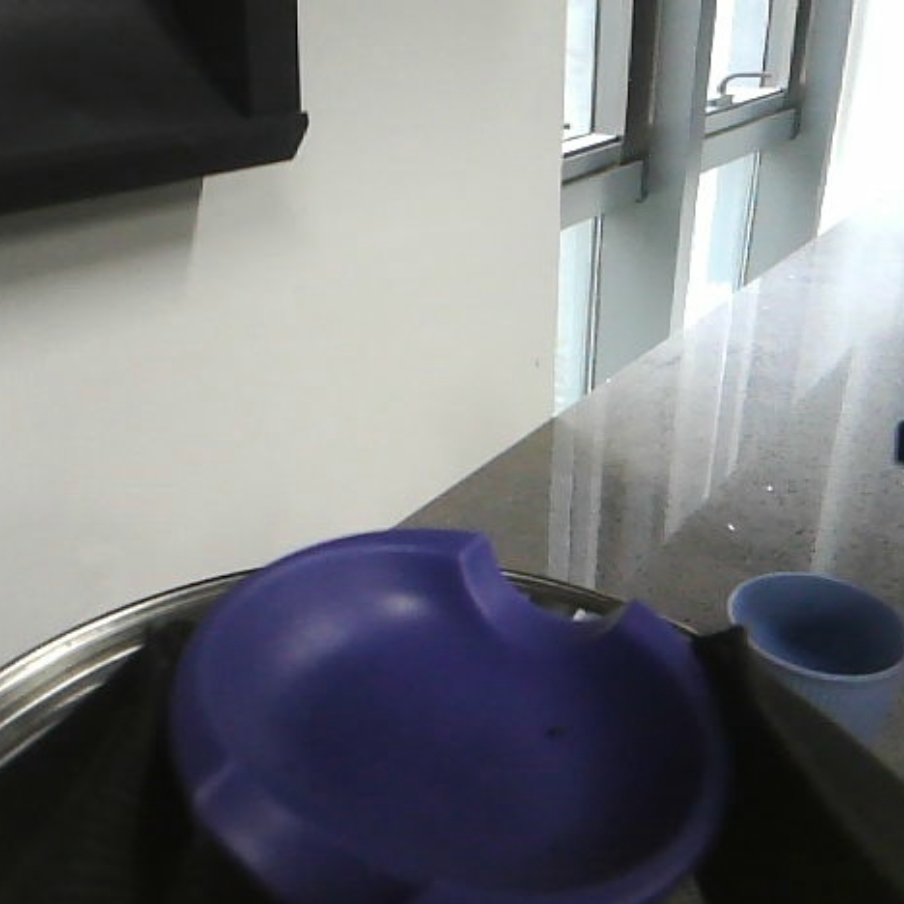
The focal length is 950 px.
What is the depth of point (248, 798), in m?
0.08
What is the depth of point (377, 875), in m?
0.08
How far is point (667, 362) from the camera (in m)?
1.04
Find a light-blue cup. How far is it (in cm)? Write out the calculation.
Location: (839, 646)
Opposite edges: (750, 581), (898, 690)
Span in the image = √((898 - 750)² + (690 - 581)²) = 184 px
True span ≈ 8.5 cm
Distance = focal length · true span / span in the image = 950 · 8.5 / 184 = 43.9 cm
